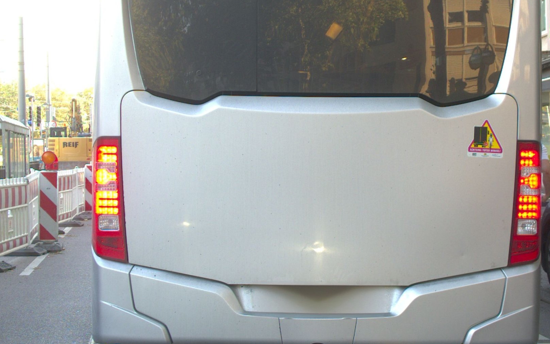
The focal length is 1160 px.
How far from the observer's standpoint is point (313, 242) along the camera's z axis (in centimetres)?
626

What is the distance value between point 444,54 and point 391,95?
0.36 meters

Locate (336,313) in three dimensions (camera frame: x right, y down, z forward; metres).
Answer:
(0.33, 0.76, 6.25)

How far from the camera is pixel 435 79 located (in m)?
6.32

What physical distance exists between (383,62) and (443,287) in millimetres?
1252

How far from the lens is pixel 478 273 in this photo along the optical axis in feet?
20.7

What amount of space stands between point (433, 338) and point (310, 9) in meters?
1.88

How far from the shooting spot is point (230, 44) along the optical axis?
6.23 m

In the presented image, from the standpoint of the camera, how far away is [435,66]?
20.4 ft

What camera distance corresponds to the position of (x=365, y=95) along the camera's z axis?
20.5ft

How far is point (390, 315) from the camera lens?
6312 millimetres

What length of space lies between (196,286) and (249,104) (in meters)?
1.02

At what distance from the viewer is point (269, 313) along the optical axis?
631 cm

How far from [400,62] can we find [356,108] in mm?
353

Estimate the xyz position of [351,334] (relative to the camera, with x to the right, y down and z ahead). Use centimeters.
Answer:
(41, 87, 629)

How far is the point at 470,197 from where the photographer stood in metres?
6.30

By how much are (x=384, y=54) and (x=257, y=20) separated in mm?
707

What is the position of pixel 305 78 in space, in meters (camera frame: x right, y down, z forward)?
(0.17, -0.50, 6.23)
